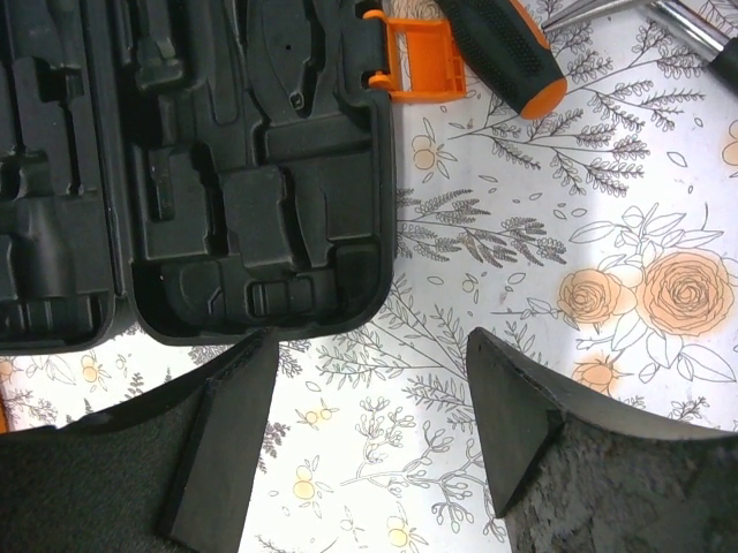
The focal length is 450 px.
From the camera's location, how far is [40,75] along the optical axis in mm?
250

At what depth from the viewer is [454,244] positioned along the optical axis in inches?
8.92

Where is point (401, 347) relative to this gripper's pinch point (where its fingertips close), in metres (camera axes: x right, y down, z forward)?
(0.016, 0.016, 0.087)

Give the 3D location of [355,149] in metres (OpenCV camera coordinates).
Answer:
(-0.008, -0.064, 0.218)

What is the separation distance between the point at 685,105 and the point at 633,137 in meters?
0.03

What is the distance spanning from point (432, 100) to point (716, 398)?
0.630 ft

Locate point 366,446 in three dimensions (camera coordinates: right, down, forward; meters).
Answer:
(-0.004, 0.089, 0.244)

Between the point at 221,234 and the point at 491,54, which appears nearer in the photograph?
the point at 491,54

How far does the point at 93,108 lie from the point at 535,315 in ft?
0.82

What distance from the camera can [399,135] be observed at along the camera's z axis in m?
0.23

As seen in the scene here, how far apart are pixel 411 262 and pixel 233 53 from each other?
0.471 ft

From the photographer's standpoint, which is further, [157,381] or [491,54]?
[157,381]

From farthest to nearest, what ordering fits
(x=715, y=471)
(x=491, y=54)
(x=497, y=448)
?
(x=491, y=54), (x=497, y=448), (x=715, y=471)

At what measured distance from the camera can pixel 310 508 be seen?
254mm

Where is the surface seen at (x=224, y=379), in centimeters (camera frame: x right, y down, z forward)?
(-3.3, 2.1, 9.8)

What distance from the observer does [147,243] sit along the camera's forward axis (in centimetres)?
23.5

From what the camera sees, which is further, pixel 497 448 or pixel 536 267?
pixel 536 267

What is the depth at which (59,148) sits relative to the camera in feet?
0.81

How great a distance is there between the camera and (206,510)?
8.8 centimetres

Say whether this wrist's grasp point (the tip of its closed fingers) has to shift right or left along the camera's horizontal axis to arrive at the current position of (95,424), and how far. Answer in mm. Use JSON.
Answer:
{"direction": "left", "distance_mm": 43}

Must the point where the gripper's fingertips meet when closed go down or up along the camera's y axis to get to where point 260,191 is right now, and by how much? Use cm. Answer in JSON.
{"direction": "up", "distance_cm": 6.2}

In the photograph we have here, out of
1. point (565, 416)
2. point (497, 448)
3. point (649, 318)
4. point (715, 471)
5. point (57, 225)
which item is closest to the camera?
point (715, 471)

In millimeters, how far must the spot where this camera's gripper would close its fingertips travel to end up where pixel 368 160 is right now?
91

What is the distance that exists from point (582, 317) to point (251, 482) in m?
0.17

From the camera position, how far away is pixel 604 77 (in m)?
0.21

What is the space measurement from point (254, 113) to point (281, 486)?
0.21 metres

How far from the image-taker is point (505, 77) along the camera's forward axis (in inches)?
7.42
